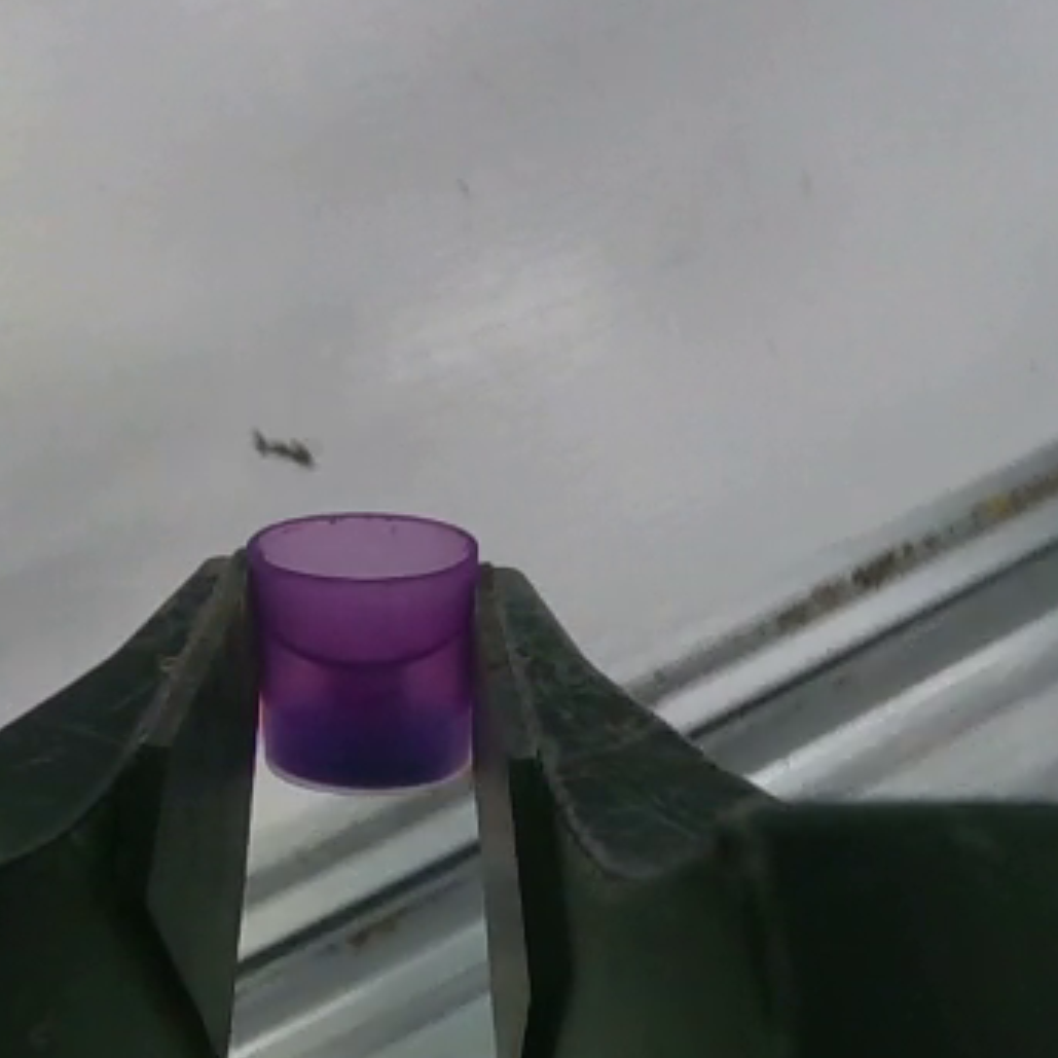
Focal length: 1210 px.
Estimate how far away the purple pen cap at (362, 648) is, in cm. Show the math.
Actual size ≈ 3.2 cm
Endpoints: (362, 516), (362, 788)
Size in pixels = 788 - 516 = 272 px
Depth = focal length × actual size / size in pixels = 1210 × 3.2 / 272 = 14.2 cm
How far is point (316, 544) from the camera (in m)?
0.142
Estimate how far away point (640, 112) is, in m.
0.226
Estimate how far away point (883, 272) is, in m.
0.248
